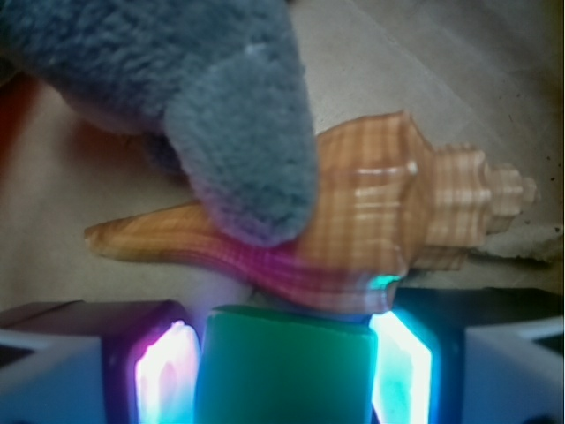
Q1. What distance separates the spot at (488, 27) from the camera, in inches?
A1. Roughly 2.3 inches

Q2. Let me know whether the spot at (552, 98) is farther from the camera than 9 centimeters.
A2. Nope

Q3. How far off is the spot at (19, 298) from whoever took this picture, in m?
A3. Roughly 0.054 meters

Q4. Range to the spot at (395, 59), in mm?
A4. Roughly 58 millimeters

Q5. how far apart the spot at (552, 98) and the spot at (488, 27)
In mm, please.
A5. Roughly 21 millimeters

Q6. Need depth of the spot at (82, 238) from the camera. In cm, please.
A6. Roughly 5.5 centimeters

